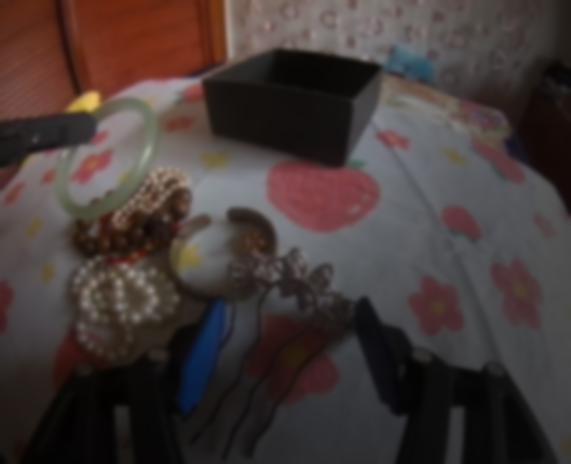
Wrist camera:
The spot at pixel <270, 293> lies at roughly 0.132m from the camera.
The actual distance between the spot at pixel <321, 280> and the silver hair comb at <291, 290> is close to 0.014m.
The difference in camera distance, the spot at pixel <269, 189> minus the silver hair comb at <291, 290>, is 0.063m.
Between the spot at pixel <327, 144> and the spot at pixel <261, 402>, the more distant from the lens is the spot at pixel <327, 144>.
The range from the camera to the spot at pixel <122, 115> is 0.289m.
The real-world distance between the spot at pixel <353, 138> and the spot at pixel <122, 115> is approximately 0.306m.
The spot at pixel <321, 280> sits 0.118m from the camera.
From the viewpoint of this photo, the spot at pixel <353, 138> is 0.188m away.
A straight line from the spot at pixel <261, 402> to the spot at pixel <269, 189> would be 0.133m long.
